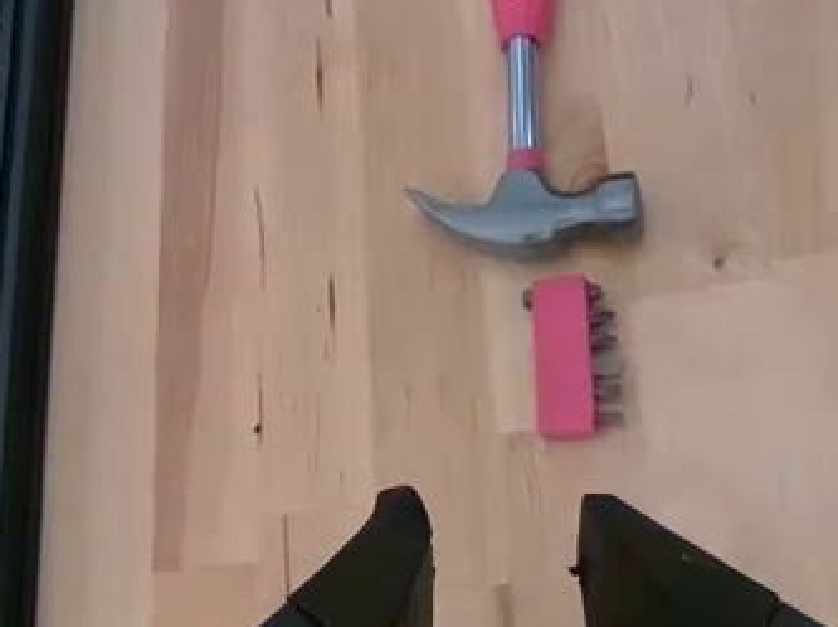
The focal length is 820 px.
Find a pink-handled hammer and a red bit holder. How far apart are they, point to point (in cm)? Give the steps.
Pink-handled hammer: pixel (532, 217), depth ≈ 25.4 cm
Red bit holder: pixel (572, 318), depth ≈ 25.0 cm
Gap across the image ≈ 3.4 cm
Depth gap = 25.4 - 25.0 = 0.4 cm
Distance = √(gap across the image² + depth gap²) = √(3.4² + 0.4²) = 3.4 cm
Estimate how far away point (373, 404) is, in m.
0.275
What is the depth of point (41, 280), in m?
0.332
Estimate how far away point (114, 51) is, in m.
0.353
